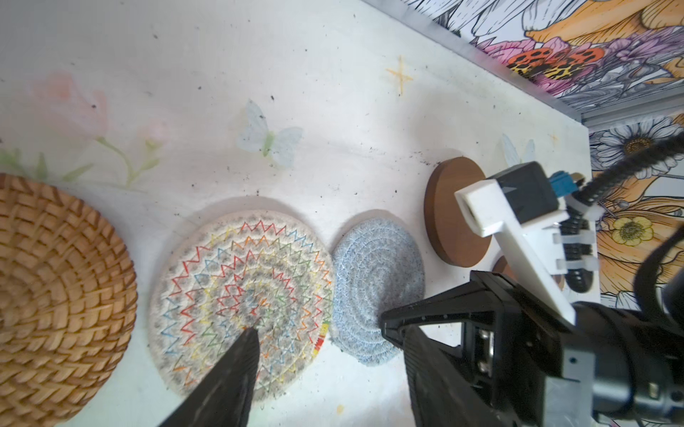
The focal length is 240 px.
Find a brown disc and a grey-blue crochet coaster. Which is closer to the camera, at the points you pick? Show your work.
Brown disc: at (459, 246), depth ~ 24.4 cm
Grey-blue crochet coaster: at (376, 255), depth ~ 19.3 cm
Depths: 19.3 < 24.4
Answer: grey-blue crochet coaster
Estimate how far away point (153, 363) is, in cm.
12.3
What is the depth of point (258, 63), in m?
0.160
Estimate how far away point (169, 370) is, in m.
0.120
